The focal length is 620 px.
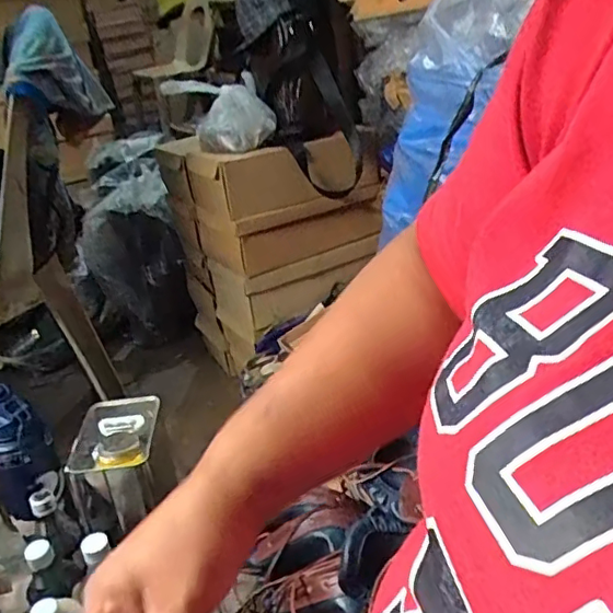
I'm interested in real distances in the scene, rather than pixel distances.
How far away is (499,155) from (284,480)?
0.19 meters

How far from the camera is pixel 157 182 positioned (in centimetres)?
155.8

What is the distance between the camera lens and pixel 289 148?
41.68 inches

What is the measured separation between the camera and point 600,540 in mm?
145

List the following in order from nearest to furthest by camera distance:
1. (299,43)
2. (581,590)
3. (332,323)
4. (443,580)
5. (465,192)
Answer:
(581,590)
(443,580)
(465,192)
(332,323)
(299,43)

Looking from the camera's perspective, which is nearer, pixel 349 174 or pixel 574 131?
pixel 574 131

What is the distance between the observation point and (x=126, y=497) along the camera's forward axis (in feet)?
2.96

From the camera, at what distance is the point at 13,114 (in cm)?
92.1

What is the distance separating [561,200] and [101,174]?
1549mm

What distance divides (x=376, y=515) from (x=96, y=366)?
0.66 m

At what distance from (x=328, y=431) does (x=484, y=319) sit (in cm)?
15.3

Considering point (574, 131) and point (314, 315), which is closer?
point (574, 131)

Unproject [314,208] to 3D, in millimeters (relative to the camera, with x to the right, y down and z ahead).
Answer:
(15, -178, 1126)

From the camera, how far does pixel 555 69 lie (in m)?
0.21

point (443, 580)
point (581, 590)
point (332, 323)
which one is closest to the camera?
point (581, 590)

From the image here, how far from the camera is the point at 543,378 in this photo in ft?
0.58

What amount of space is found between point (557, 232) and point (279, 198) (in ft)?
2.97

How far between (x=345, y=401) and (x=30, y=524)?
74.4 cm

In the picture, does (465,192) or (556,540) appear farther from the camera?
(465,192)

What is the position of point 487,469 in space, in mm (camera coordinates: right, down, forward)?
(52, 46, 177)

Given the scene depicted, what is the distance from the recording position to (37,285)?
38.48 inches

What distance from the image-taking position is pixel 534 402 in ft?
0.57

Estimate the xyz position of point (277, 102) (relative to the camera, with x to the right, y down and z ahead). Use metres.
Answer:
(-0.052, -0.365, 1.111)
